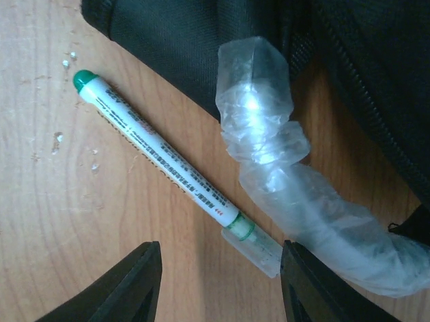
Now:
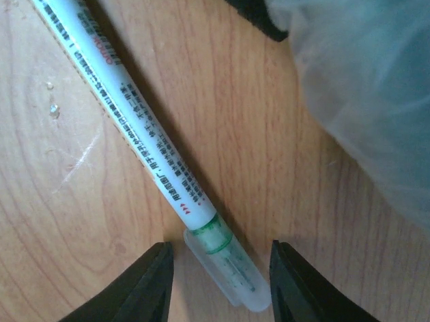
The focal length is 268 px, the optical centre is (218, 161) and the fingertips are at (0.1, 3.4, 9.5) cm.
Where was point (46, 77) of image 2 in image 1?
[93, 147]
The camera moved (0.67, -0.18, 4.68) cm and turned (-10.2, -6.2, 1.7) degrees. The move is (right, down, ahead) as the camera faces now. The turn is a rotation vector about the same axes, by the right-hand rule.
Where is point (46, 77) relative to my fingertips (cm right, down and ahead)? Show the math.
Match in image 1: (93, 147)
Lens distortion: small
Without the rotation = (93, 147) rotated by (10.2, 6.2, -1.7) degrees = (123, 103)
Shift in x = 123 - 46 = 77 px
Pixels from centre = 123 - 218 = -95 px
Depth = (focal length * move right - pixels from centre * move ahead) / shift = (268 * 0.67 - (-95) * 4.68) / 77 = (179.56 - (-444.6)) / 77 = 624.16 / 77 = 8.1 cm
Right of the camera = (x - centre x) * depth / focal length = (46 - 218) * 8.1 / 268 = -5.2 cm
Down from the camera = (y - centre y) * depth / focal length = (77 - 161) * 8.1 / 268 = -2.5 cm
From the fingertips = (right, down, depth) - fingertips = (-5.2, -2.5, 8.1) - (0.1, 3.4, 9.5) = (-5.3, -5.9, -1.4) cm
Between the fingers? no
